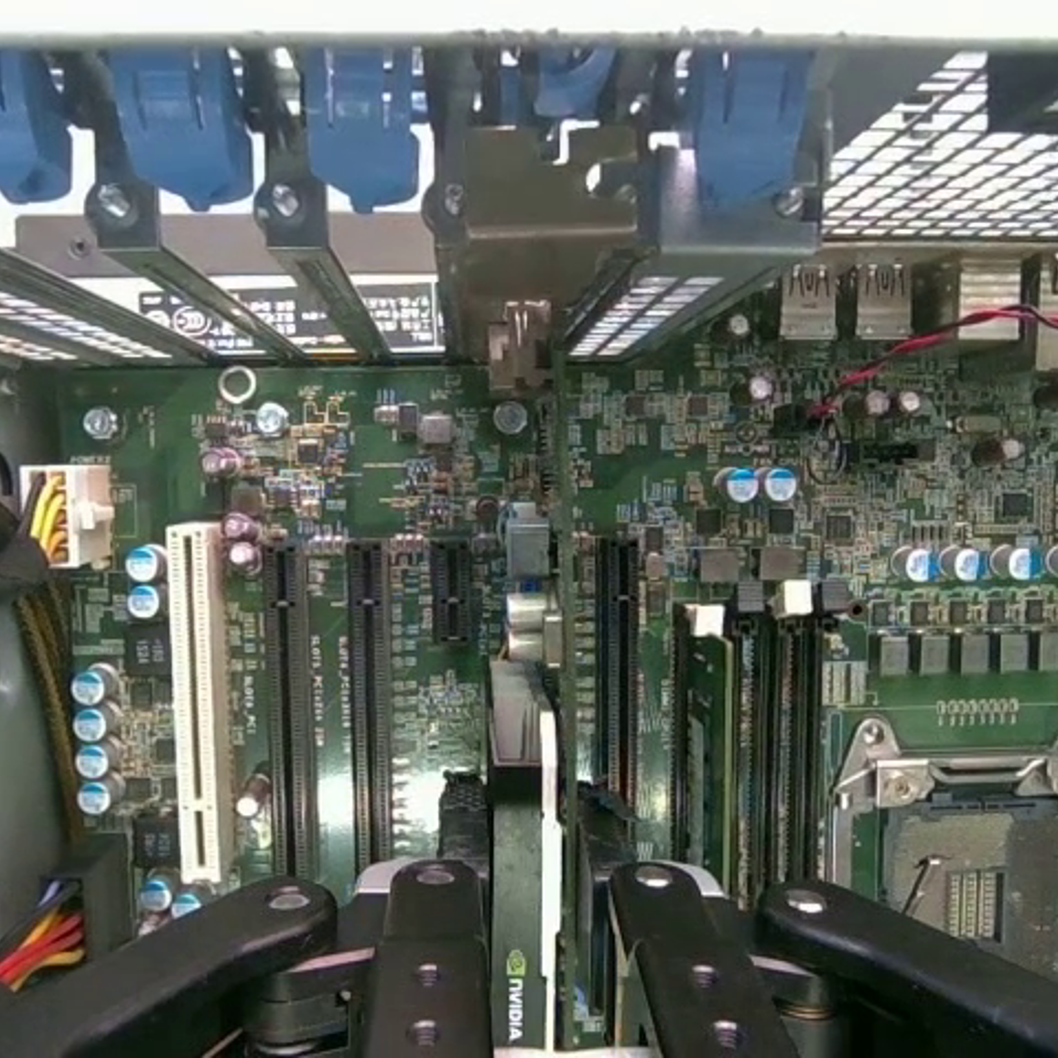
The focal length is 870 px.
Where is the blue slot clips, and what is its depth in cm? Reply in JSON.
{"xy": [184, 113], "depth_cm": 8.8}
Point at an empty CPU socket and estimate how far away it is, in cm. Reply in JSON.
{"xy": [986, 847], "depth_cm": 22.6}
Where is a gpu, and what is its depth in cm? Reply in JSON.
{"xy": [523, 884], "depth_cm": 12.7}
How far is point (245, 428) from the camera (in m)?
0.213
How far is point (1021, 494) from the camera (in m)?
0.220
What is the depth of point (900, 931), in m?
0.093
